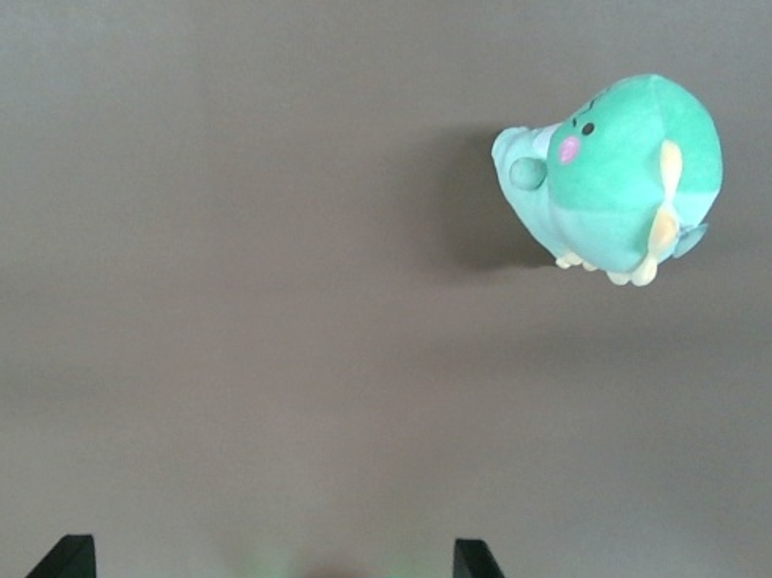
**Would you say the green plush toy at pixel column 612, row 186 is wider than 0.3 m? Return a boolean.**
False

